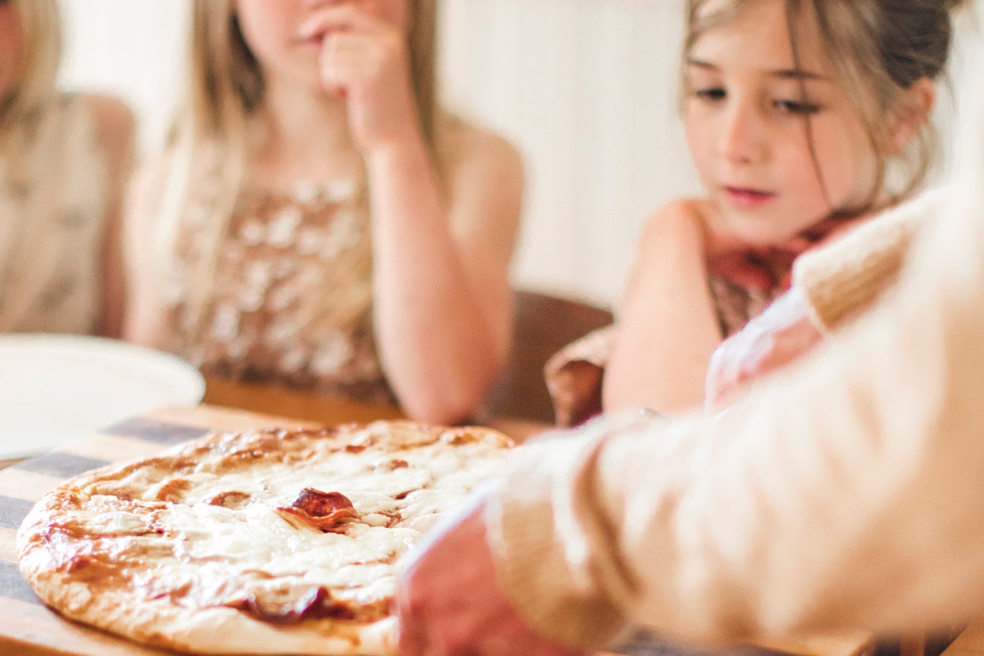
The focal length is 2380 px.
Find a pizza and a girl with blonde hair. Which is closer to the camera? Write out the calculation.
Pizza: pixel (254, 535), depth: about 134.3 cm
Girl with blonde hair: pixel (326, 133), depth: about 211.0 cm
Depths: 134.3 < 211.0
Closer to the camera: pizza
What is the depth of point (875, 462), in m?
0.944
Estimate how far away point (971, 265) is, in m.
0.922
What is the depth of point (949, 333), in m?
0.920
